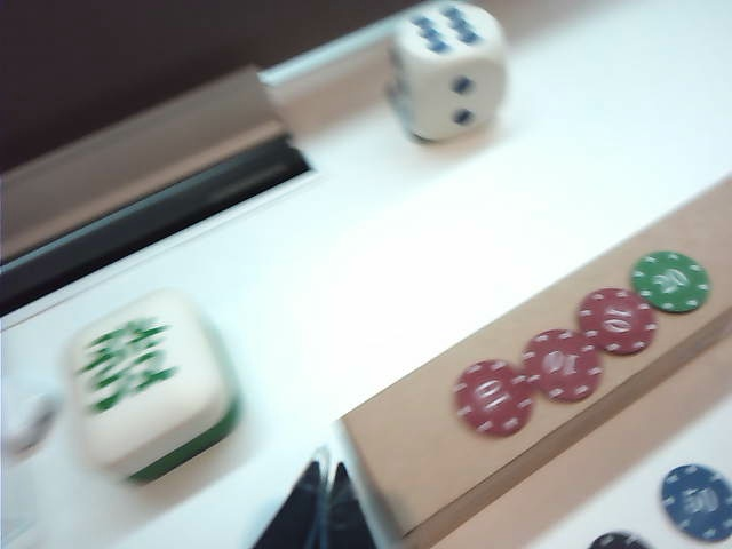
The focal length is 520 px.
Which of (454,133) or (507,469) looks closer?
(507,469)

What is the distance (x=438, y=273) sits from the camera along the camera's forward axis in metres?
0.385

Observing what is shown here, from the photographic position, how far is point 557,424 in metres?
0.250

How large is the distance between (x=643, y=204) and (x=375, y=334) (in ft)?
0.741

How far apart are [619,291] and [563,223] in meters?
0.124

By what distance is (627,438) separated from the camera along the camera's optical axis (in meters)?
0.304

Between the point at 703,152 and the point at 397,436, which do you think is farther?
the point at 703,152

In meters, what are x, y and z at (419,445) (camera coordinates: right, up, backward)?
(0.021, -0.083, -0.253)

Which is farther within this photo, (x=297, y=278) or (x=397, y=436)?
(x=297, y=278)

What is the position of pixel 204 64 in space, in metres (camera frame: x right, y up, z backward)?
(-0.161, 0.198, -0.489)

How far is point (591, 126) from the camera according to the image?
1.467 feet

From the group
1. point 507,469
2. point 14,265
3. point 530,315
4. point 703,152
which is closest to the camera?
point 507,469

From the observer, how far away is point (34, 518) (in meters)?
0.326

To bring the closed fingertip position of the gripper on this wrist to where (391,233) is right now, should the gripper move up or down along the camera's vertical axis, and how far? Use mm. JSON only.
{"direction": "up", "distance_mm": 71}

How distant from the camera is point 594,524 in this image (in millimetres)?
282

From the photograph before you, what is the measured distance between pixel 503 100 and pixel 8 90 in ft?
1.351

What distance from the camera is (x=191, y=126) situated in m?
0.479

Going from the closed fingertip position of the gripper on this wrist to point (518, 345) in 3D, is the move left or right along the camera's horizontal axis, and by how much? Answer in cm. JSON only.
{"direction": "right", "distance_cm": 8.5}

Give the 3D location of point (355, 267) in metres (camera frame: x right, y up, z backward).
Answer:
(-0.016, 0.007, -0.400)

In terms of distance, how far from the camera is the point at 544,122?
18.02 inches

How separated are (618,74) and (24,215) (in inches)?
21.59

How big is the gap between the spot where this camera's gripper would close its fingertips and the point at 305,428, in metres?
0.249

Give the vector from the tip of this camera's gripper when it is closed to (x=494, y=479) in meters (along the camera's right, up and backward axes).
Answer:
(0.067, -0.061, -0.159)

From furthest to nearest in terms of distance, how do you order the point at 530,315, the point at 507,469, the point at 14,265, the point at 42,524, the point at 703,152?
the point at 14,265
the point at 703,152
the point at 42,524
the point at 530,315
the point at 507,469

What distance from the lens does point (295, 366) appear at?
1.180 feet

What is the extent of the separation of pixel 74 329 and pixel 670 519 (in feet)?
1.376

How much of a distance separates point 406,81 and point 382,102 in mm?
83
